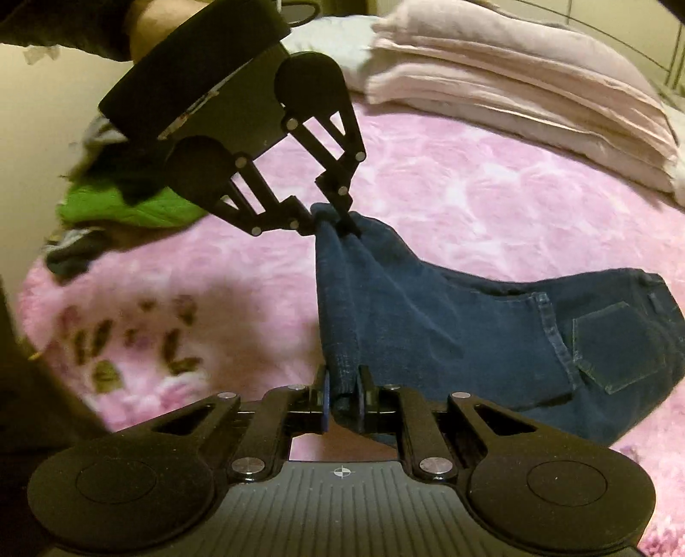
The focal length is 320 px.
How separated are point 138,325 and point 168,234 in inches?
6.50

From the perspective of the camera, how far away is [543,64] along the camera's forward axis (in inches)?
15.79

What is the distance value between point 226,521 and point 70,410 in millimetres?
476

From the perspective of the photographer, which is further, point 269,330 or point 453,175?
point 453,175

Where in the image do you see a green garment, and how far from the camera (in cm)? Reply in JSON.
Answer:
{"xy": [124, 206], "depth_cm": 40.3}

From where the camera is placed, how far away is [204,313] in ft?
1.260

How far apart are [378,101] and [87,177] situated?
1.959ft

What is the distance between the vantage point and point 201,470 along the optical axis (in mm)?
52

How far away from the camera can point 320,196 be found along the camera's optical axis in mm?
479

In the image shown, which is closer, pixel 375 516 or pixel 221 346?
pixel 375 516

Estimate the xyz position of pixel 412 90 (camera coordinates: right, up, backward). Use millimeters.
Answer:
(168, 435, -566)

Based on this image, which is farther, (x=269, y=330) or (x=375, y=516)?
(x=269, y=330)

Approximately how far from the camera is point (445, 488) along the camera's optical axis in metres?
0.050

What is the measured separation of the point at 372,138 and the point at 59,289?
2.202 feet

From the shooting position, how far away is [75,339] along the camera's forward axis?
0.385 meters

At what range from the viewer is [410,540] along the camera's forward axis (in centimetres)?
3.9

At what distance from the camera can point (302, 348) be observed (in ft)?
1.135

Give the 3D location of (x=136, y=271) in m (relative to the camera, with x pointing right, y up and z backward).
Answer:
(-0.311, 0.036, -0.437)
